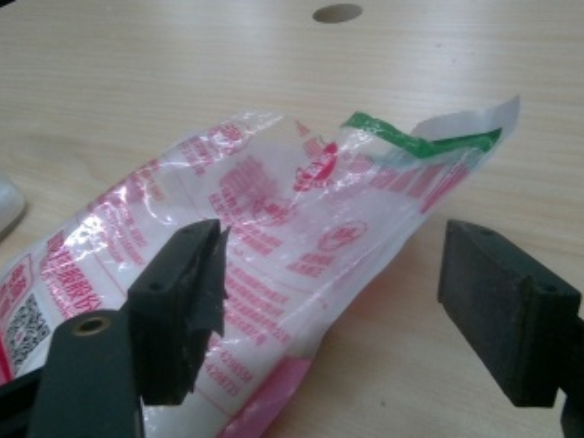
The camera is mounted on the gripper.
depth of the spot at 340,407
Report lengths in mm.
144 millimetres
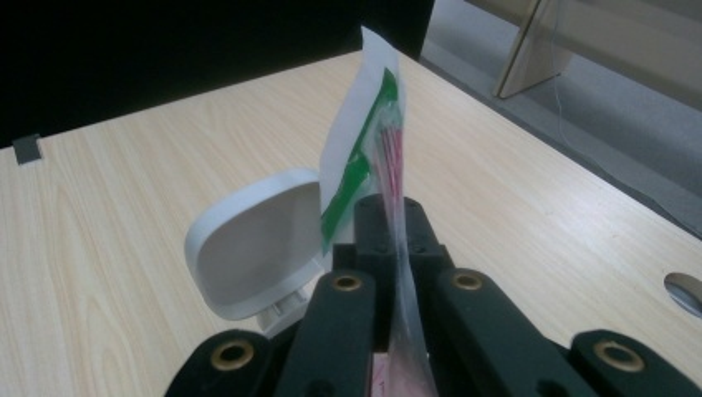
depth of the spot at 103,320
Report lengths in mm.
279 millimetres
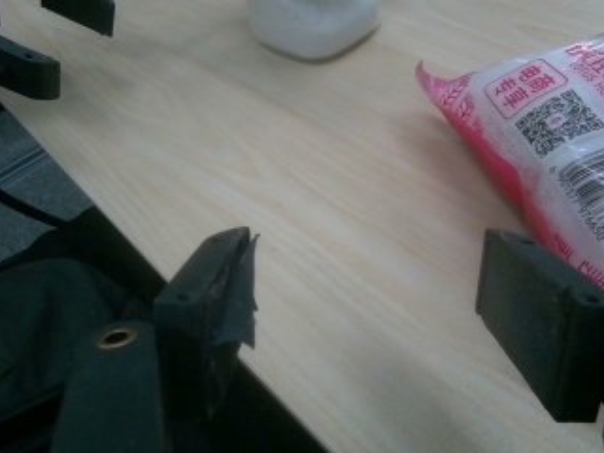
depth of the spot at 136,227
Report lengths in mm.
195 millimetres
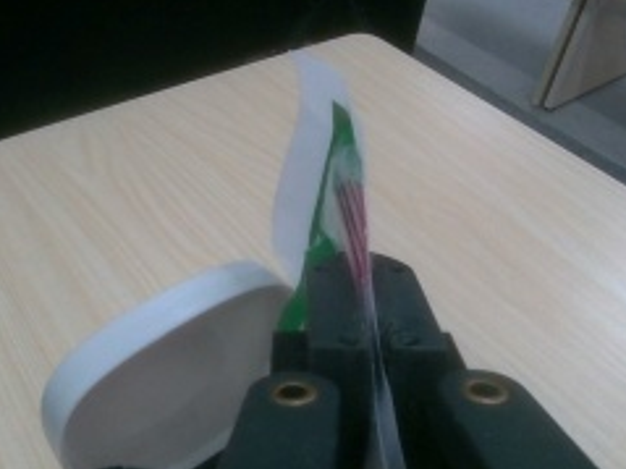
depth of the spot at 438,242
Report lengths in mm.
410 millimetres
